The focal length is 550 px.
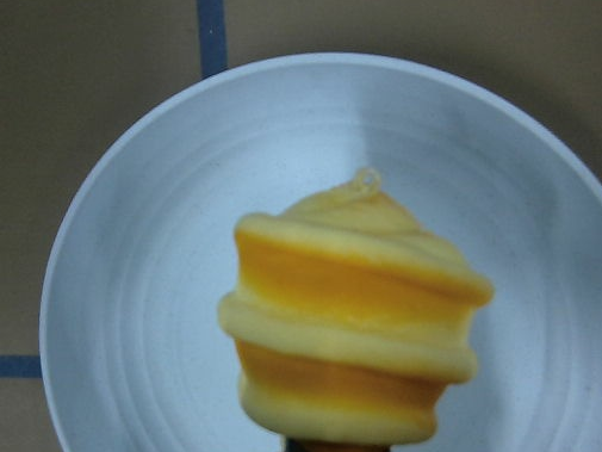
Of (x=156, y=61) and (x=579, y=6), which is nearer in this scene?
(x=579, y=6)

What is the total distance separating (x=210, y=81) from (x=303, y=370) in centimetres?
10.0

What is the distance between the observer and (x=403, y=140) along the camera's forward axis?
186 millimetres

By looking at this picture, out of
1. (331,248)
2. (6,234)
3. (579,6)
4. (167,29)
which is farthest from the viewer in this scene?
(6,234)

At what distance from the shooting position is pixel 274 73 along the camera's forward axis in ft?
0.56

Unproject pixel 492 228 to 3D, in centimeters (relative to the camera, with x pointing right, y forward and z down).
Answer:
(6.5, 18.9, 0.1)

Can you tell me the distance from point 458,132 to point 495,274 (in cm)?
5.0

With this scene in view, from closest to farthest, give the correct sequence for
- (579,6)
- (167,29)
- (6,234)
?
1. (579,6)
2. (167,29)
3. (6,234)

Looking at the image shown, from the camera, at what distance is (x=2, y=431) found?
0.786ft

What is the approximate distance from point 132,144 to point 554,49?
139 mm

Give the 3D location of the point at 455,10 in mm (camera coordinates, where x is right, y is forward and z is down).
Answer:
(50, 182, -70)

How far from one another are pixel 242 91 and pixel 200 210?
0.05 m

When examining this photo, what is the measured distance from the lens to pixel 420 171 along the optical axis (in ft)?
0.62

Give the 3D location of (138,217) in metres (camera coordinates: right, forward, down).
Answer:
(-0.058, 0.198, -0.003)

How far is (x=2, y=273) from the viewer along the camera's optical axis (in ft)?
0.75

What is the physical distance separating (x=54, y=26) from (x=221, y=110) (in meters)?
0.08

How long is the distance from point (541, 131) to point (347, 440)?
0.12 m

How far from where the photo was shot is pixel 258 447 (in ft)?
0.71

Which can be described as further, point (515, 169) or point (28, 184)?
point (28, 184)

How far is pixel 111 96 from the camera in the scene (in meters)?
0.21

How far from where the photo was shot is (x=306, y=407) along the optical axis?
0.11 m

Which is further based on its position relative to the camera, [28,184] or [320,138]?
[28,184]

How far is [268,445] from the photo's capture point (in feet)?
0.70
